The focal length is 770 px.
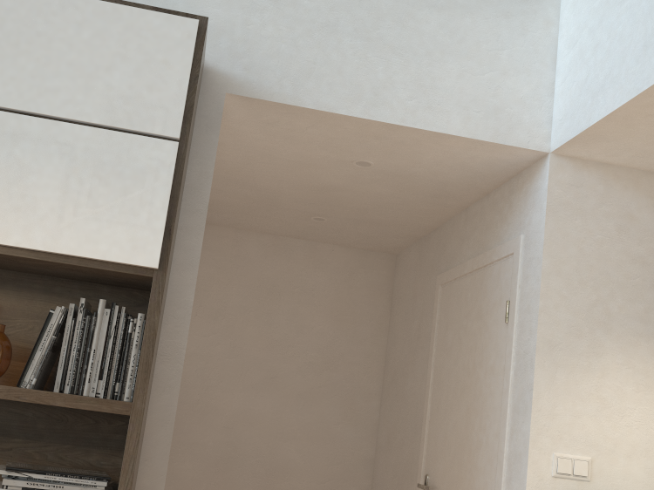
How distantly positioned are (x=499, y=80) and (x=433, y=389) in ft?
5.00

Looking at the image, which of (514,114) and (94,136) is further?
(514,114)

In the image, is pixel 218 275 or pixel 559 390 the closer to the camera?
pixel 559 390

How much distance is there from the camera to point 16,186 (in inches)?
84.6

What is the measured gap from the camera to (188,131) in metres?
2.30

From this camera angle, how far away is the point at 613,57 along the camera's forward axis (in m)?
2.55

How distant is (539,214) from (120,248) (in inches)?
60.8

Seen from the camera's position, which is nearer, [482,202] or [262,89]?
[262,89]

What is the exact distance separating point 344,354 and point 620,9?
2637 millimetres

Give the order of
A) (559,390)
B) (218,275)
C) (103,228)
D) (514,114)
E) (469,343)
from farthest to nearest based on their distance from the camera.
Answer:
(218,275) > (469,343) > (514,114) > (559,390) > (103,228)

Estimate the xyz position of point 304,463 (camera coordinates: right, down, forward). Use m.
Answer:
(-0.13, 1.27, 4.45)

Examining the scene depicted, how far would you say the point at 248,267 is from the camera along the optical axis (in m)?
4.61

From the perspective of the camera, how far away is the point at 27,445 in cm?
232

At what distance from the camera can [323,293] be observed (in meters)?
4.67

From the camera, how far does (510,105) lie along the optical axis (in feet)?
9.50

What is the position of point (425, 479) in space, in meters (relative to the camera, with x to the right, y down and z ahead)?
(0.46, 1.09, 3.57)

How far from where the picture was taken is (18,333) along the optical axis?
2.38 m

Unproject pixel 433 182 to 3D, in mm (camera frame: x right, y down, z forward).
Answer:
(460, -268, 3370)

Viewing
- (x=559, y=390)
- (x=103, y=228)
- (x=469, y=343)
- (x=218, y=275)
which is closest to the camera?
(x=103, y=228)

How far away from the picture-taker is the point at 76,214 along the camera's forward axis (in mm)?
2166

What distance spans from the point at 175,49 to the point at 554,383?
1.68 m

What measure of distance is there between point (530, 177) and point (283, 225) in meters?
1.74

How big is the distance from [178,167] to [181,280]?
0.43 meters
